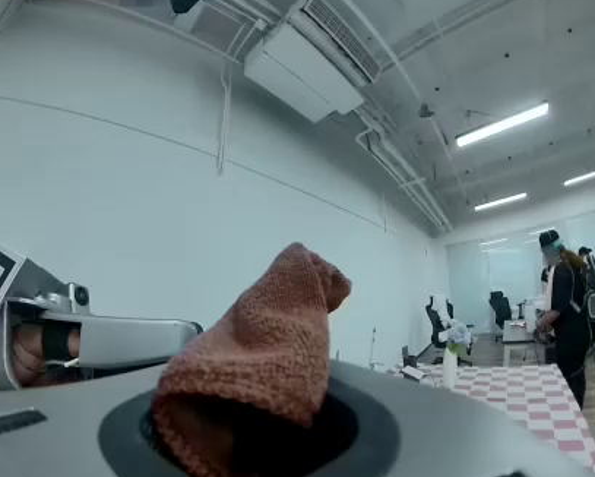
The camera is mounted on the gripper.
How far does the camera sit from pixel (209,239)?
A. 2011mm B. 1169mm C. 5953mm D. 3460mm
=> B. 1169mm
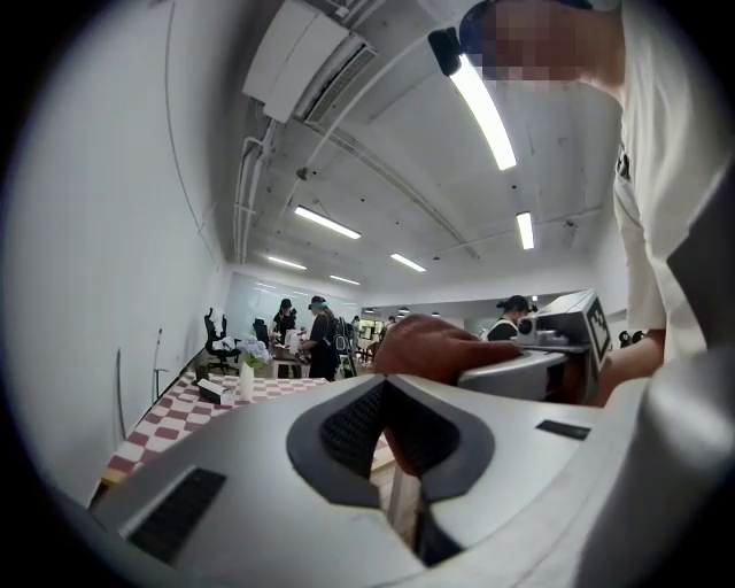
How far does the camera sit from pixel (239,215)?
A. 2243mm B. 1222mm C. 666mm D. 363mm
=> A. 2243mm
